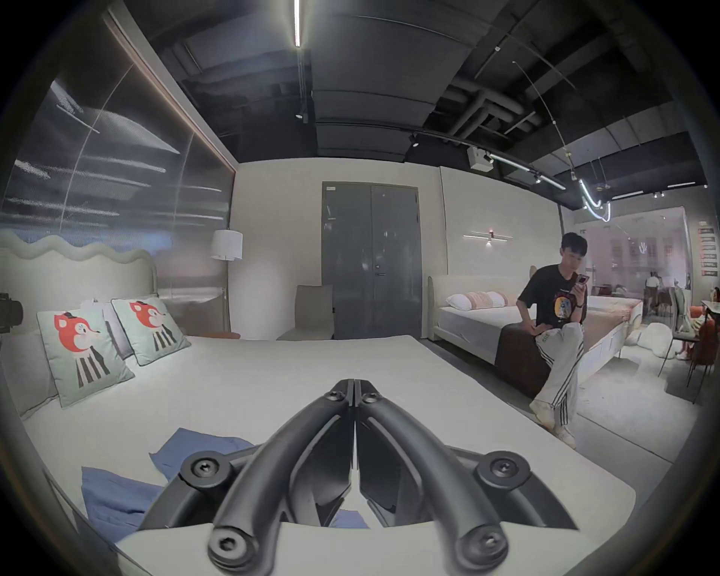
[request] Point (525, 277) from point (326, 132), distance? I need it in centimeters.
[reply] 417.9 cm
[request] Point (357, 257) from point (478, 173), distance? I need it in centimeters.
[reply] 279.4 cm
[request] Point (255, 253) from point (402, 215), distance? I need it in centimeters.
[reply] 217.5 cm
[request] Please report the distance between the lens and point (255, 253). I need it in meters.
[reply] 2.705 m
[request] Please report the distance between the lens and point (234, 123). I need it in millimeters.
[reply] 2508 mm
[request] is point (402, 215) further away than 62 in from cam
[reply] Yes
